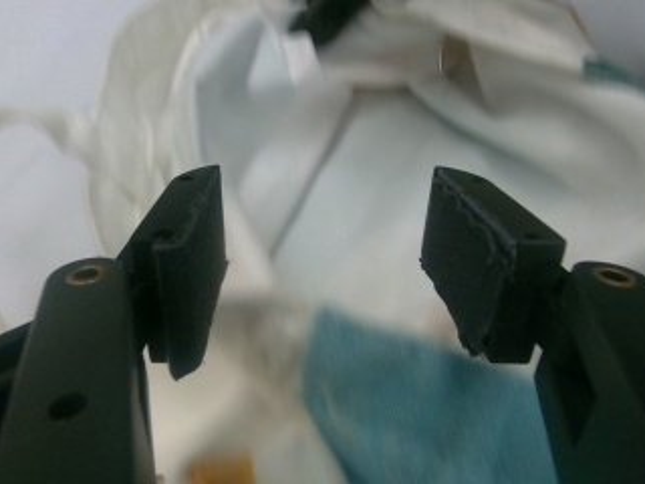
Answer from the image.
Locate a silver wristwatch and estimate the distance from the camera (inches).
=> I can't spot any silver wristwatch.
What's the camera depth reading for the bag at (373, 202)? Roughly is fine.
=> The bag at (373, 202) sits 9 in from the camera.
Are the camera and the surface at (287, 265) more than 6 in apart?
=> Yes
